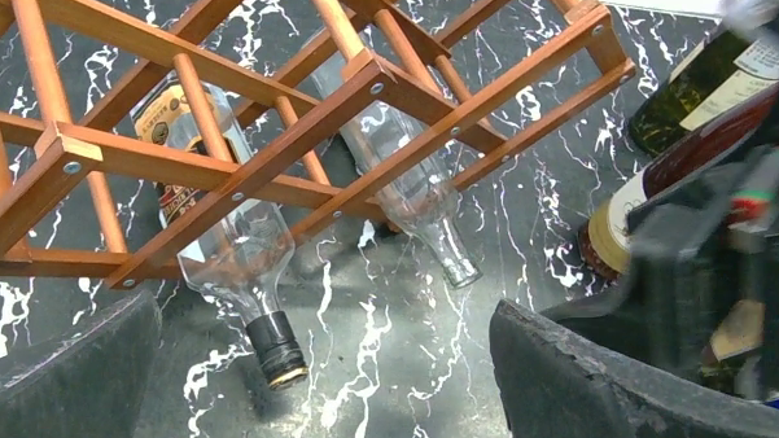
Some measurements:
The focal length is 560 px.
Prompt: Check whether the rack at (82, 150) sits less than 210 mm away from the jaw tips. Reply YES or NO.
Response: YES.

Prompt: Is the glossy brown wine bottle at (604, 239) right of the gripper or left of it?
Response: Right.

